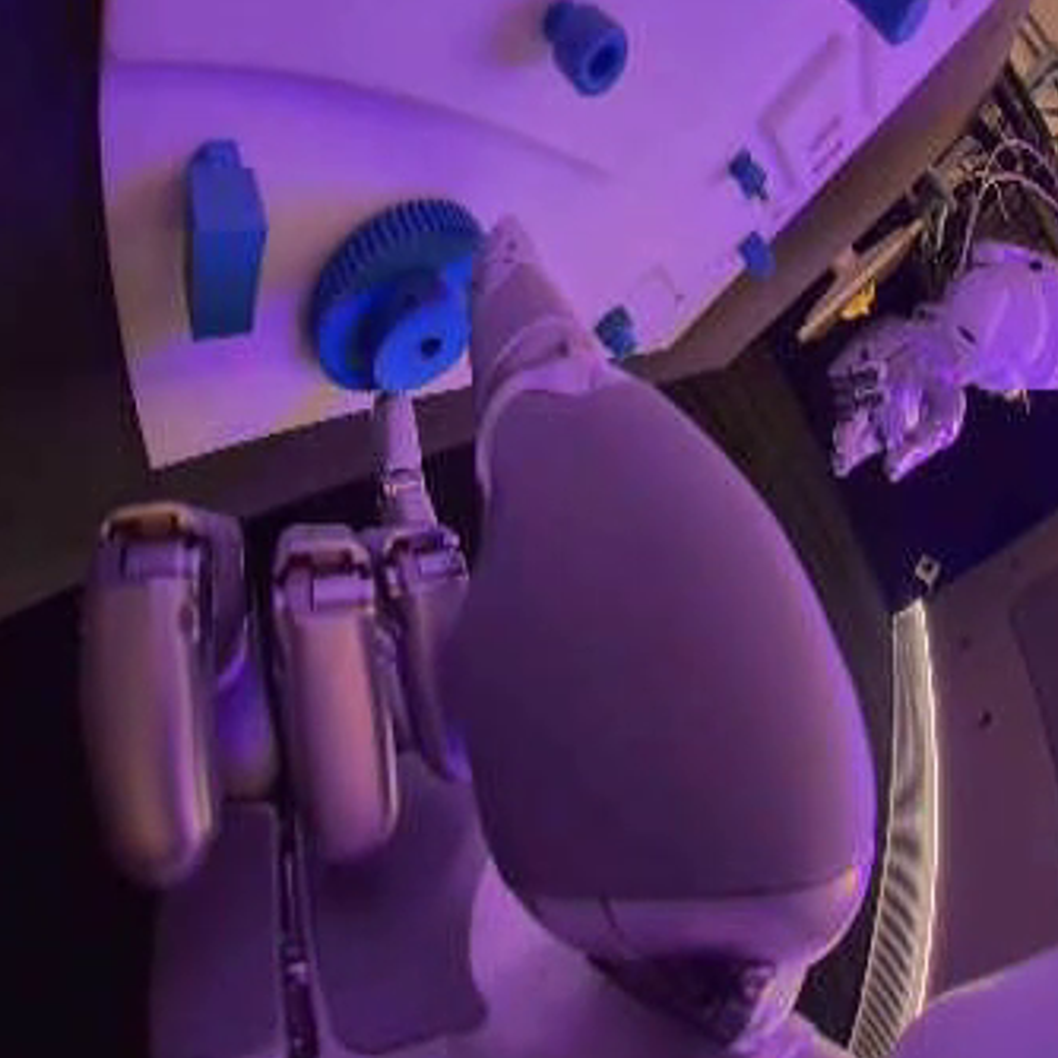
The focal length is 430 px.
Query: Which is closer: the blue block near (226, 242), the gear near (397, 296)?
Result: the blue block
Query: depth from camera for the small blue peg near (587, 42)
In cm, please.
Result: 6.0 cm
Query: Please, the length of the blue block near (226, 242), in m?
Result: 0.031 m
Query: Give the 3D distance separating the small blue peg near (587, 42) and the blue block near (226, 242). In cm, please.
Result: 6.7 cm
